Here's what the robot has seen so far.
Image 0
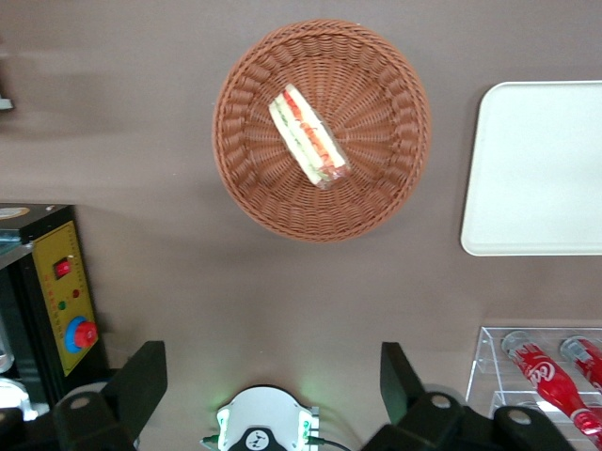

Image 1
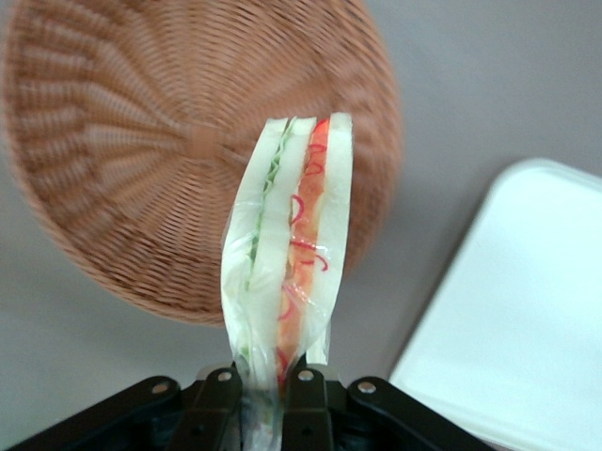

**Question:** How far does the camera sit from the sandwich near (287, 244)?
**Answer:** 139 millimetres

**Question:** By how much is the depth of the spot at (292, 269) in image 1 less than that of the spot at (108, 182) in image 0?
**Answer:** 438 millimetres

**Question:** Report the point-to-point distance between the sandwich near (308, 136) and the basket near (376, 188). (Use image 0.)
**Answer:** 153 millimetres

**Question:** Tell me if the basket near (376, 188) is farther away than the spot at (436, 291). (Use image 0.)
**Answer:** no

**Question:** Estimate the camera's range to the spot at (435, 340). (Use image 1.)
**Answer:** 350 millimetres

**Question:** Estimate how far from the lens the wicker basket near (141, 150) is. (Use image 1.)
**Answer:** 309 millimetres

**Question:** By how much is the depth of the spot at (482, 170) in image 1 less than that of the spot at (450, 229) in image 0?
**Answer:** 300 millimetres

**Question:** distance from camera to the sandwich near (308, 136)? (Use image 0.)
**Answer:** 450 millimetres

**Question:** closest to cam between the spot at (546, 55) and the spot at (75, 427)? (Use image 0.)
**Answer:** the spot at (75, 427)

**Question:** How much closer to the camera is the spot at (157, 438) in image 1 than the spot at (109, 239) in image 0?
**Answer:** 504 millimetres

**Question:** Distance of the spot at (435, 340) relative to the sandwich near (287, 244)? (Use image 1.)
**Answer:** 269 millimetres

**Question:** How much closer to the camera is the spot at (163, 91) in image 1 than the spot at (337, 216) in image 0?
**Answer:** 272 millimetres

